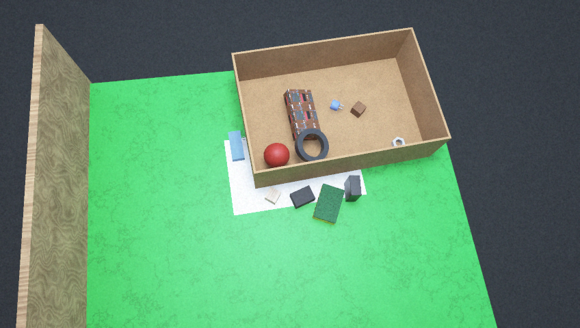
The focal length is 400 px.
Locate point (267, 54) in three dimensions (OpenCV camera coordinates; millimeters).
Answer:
(-73, -352, 1277)

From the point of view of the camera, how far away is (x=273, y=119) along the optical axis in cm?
136.2

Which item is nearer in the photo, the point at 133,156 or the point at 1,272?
the point at 133,156

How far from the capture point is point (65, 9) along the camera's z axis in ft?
7.21

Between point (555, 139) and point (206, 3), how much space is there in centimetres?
205.4

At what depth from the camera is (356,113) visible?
1.36m

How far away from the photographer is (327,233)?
1.25 m

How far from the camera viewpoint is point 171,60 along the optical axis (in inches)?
84.24

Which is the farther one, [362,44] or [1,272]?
[1,272]

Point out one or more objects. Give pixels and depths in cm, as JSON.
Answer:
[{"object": "block", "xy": [272, 195], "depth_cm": 125.1}, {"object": "sponge", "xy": [328, 204], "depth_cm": 124.7}]

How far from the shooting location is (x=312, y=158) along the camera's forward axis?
1253mm

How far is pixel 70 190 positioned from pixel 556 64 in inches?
99.04

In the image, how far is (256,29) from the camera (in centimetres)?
223.2

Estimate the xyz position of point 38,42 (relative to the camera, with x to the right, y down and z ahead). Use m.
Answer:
(-0.672, -0.326, 1.065)

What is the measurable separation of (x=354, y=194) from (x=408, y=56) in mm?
530

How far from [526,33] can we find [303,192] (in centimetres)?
191.8

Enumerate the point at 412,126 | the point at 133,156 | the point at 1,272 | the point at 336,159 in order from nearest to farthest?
the point at 336,159 < the point at 133,156 < the point at 412,126 < the point at 1,272

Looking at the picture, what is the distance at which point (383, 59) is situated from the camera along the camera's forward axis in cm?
145.9
